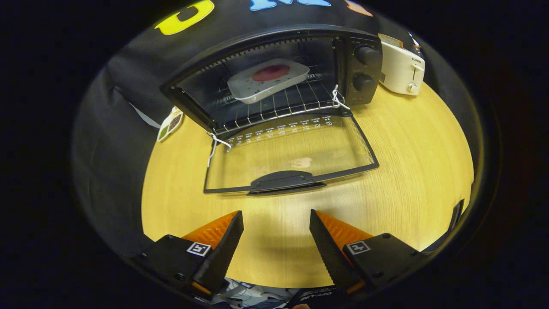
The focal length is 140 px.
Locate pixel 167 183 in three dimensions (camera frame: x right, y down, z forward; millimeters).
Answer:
(-311, 86, 285)

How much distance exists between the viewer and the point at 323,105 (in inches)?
8.16

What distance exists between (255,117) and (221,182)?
147mm

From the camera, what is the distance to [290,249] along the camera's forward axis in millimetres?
148

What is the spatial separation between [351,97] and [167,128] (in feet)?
1.977

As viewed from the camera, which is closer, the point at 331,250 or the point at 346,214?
the point at 331,250

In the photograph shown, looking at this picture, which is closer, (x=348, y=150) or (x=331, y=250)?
(x=331, y=250)

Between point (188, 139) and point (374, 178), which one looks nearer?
point (374, 178)

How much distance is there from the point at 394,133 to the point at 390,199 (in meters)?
0.139

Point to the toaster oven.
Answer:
(275,73)

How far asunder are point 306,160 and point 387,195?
14.3 centimetres

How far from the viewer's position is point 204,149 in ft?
0.956

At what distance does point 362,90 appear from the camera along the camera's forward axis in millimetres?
165

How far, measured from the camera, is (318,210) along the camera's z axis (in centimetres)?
16.9

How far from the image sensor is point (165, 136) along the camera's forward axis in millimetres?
390

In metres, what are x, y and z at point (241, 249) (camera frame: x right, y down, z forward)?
(-0.058, 0.168, 0.162)

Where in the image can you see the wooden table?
(408, 150)

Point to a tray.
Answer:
(244, 88)

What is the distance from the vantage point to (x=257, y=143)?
251 mm

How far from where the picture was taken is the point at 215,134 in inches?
9.92
